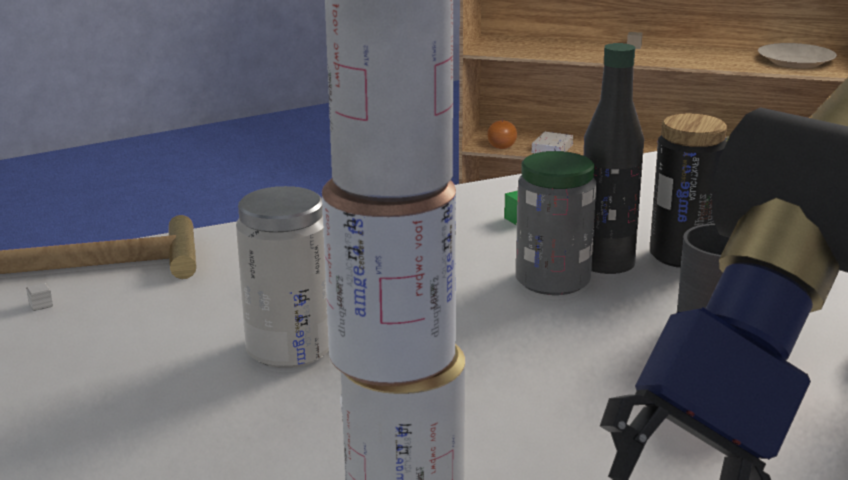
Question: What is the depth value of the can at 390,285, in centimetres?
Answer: 62.8

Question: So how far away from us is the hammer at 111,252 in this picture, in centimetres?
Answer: 121.9

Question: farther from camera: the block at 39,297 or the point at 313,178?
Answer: point at 313,178

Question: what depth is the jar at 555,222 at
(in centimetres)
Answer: 112.3

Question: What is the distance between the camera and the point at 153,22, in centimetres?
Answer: 367.8

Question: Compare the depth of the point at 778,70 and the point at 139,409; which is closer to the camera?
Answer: point at 139,409

